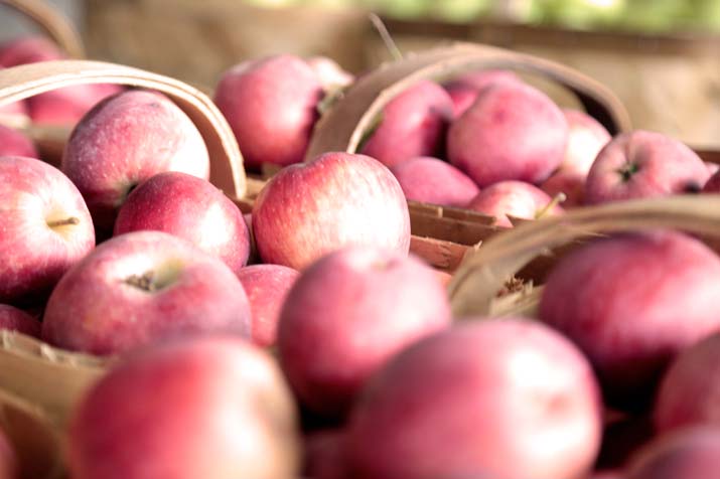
Of the basket handle located at x=444, y=64 and the apple located at x=143, y=296, the one sitting further away is the basket handle.
Of point x=442, y=191 and point x=413, y=356, the one sitting further away is point x=442, y=191.
The depth at point x=339, y=301 is 44.1 cm.
Measured from the camera, point x=384, y=284 is 44.3 cm away.
The apple located at x=143, y=296 and the basket handle located at x=444, y=64 sit about 29.8 cm from each other.
